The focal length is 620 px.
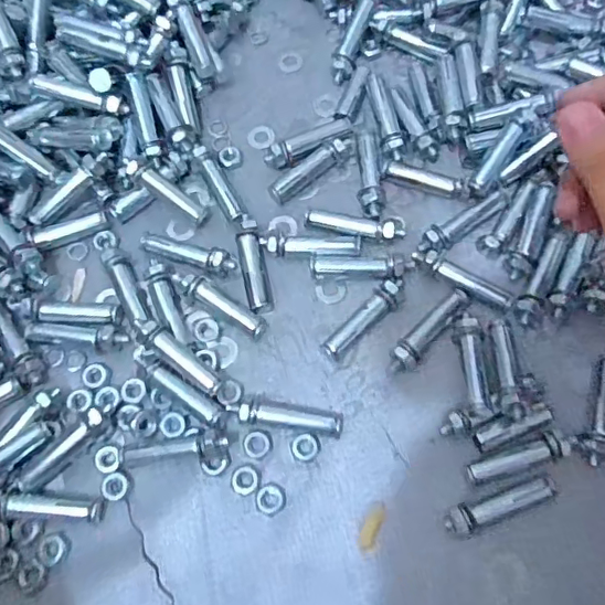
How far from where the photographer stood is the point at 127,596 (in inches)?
11.10

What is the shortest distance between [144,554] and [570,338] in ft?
0.777

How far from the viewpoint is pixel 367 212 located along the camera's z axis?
341 mm

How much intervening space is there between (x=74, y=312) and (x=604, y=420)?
0.276 metres

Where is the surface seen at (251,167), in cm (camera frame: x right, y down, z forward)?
(-3.0, -8.0, 36.3)

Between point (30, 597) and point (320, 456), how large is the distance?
14.9 centimetres

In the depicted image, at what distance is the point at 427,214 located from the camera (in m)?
0.347

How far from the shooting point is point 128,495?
29.8cm

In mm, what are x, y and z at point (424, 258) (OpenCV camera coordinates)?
(65, -23, 326)

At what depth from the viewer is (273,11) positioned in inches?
15.83

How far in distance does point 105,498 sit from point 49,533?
0.098 feet

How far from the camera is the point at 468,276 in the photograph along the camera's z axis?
1.074 ft

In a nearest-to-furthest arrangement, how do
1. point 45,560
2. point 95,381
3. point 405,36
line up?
1. point 45,560
2. point 95,381
3. point 405,36

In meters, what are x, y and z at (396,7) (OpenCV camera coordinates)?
(0.061, -0.192, 0.401)

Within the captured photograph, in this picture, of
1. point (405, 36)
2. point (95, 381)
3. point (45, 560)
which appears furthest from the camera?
point (405, 36)

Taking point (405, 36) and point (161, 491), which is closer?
point (161, 491)

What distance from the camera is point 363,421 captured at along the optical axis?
0.307 m

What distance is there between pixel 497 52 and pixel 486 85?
0.064 feet

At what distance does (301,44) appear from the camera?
1.291ft

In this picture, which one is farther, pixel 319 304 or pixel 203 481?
pixel 319 304

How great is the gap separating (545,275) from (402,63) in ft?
0.527

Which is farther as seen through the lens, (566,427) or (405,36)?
(405,36)

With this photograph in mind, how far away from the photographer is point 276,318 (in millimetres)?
330
